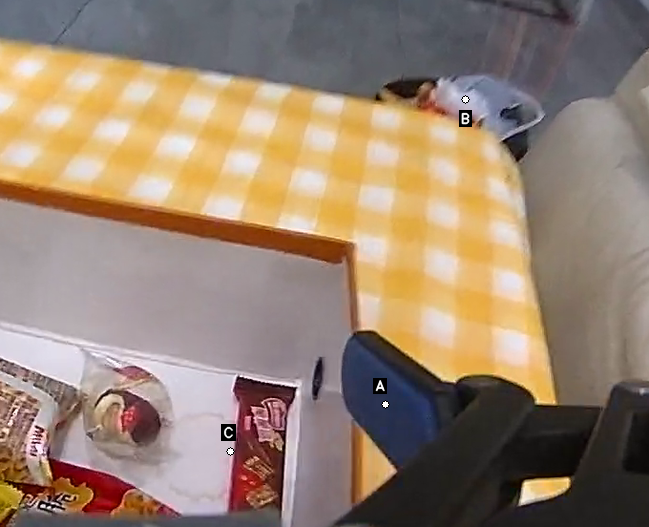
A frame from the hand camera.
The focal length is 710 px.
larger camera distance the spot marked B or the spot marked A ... The spot marked B
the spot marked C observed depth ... 15 inches
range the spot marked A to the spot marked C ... 11 inches
